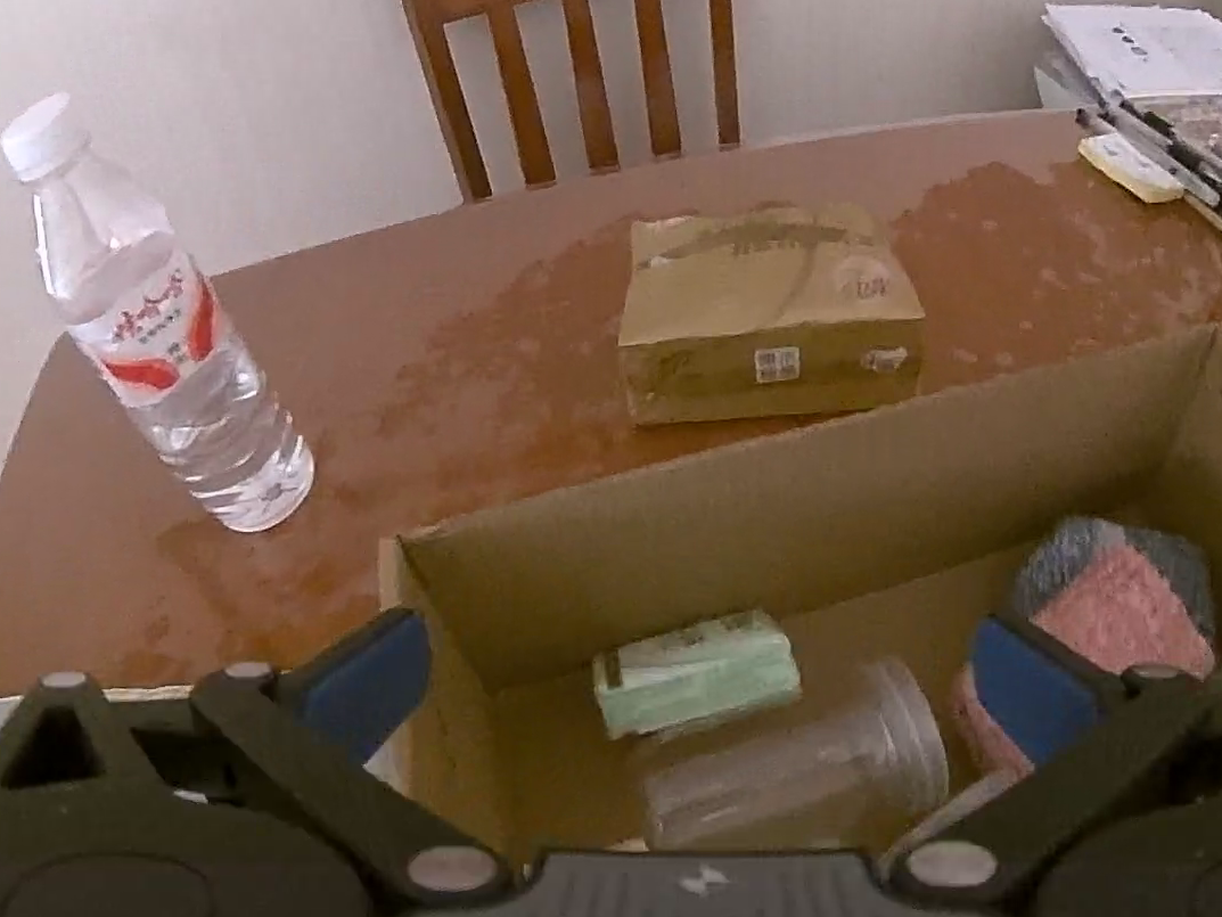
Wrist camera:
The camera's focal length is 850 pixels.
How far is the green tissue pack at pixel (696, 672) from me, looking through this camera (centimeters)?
Roughly 25.7 cm.
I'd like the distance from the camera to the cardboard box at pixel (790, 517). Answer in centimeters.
Roughly 26.2 cm.
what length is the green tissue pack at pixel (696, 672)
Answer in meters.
Roughly 0.063 m.
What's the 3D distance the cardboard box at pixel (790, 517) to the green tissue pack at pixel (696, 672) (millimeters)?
Roughly 57 mm.
